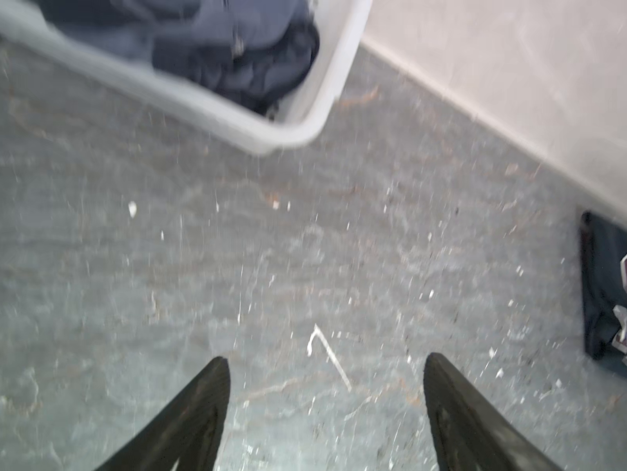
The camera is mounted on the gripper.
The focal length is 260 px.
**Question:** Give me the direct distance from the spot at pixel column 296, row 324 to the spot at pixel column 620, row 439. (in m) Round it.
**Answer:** roughly 0.51 meters

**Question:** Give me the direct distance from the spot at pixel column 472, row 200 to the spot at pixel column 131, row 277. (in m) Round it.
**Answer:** roughly 0.43 meters

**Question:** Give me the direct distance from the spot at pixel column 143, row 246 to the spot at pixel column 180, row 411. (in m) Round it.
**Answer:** roughly 0.22 meters

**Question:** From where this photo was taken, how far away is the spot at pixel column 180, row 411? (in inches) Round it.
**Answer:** Estimated at 3 inches.

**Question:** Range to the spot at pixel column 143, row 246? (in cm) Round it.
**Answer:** About 25 centimeters from the camera.

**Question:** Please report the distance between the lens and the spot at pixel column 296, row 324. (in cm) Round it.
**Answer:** I'd say 27 centimeters.

